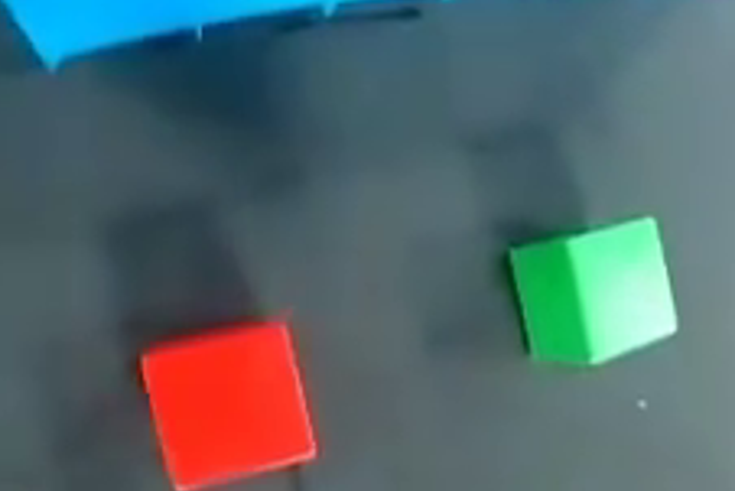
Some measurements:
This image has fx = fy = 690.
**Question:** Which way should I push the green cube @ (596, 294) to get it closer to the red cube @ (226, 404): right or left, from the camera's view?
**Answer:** Left.

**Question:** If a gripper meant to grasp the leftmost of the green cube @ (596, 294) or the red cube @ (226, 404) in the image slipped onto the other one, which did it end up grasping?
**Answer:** The green cube.

